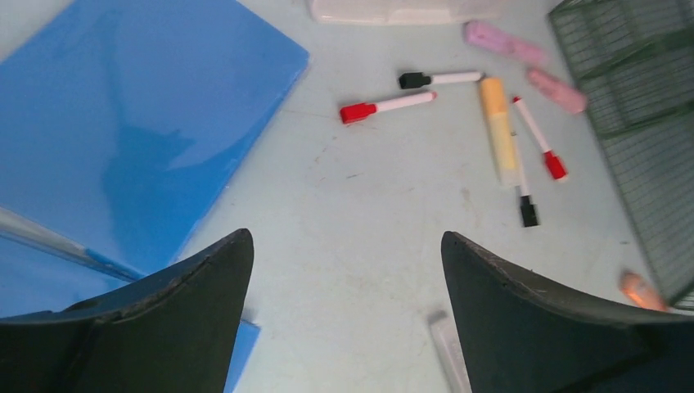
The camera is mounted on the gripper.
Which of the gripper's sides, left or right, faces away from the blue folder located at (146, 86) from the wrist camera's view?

Right

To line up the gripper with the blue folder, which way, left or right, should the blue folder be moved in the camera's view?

Right

